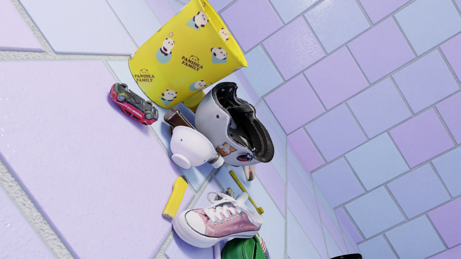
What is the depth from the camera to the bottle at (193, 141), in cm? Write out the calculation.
Edges: (165, 113), (219, 167)
True size across the view ≈ 19.8 cm
Size in the image = √((219 - 165)² + (167 - 113)²) = 76 px
Focal length ≈ 330 px
Distance from the camera = focal length · true size / size in the image = 330 · 19.8 / 76 = 86.0 cm
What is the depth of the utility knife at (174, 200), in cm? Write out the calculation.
Edges: (183, 176), (167, 218)
True size across the view ≈ 9.5 cm
Size in the image = √((183 - 167)² + (218 - 176)²) = 45 px
Distance from the camera = focal length · true size / size in the image = 330 · 9.5 / 45 = 69.7 cm
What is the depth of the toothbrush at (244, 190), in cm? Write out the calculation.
Edges: (230, 170), (262, 213)
True size across the view ≈ 18.2 cm
Size in the image = √((262 - 230)² + (213 - 170)²) = 54 px
Distance from the camera = focal length · true size / size in the image = 330 · 18.2 / 54 = 111.2 cm
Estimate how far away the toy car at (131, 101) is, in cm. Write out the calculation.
Edges: (110, 88), (156, 120)
True size across the view ≈ 12.3 cm
Size in the image = √((156 - 110)² + (120 - 88)²) = 56 px
Distance from the camera = focal length · true size / size in the image = 330 · 12.3 / 56 = 72.5 cm
